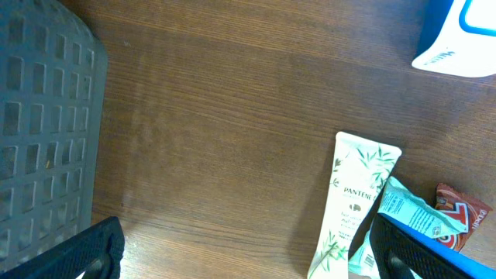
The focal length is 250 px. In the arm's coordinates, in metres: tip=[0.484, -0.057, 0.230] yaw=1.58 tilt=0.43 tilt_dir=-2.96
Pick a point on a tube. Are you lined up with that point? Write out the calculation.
Tube: at (366, 158)
Going straight down, the gripper lands at: (262, 160)
Error right in the image ≈ 0.122 m
Error up in the image ≈ 0.008 m
Image right, in the arm's axes = (cos(yaw), sin(yaw)) = (cos(1.58), sin(1.58)) = (-0.009, 1.000)
Image up, in the arm's axes = (-sin(yaw), cos(yaw)) = (-1.000, -0.009)
Move = error right × image right + error up × image up = 0.122 × (-0.009, 1.000) + 0.008 × (-1.000, -0.009) = (-0.009, 0.122) m
Target = tip + move = (0.484, -0.057) + (-0.009, 0.122) = (0.475, 0.065) m
Length of the move = √((-0.009)² + 0.122²) = 0.122 m
Lined up (within 0.02 m)? 0.122 ≥ 0.02, so no
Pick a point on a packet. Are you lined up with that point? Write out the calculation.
Packet: at (459, 205)
Going straight down, the gripper lands at: (262, 160)
Error right in the image ≈ 0.231 m
Error up in the image ≈ -0.046 m
Image right, in the arm's axes = (cos(yaw), sin(yaw)) = (cos(1.58), sin(1.58)) = (-0.009, 1.000)
Image up, in the arm's axes = (-sin(yaw), cos(yaw)) = (-1.000, -0.009)
Move = error right × image right + error up × image up = 0.231 × (-0.009, 1.000) + (-0.046) × (-1.000, -0.009) = (0.044, 0.231) m
Target = tip + move = (0.484, -0.057) + (0.044, 0.231) = (0.528, 0.174) m
Length of the move = √(0.044² + 0.231²) = 0.235 m
Lined up (within 0.02 m)? 0.235 ≥ 0.02, so no
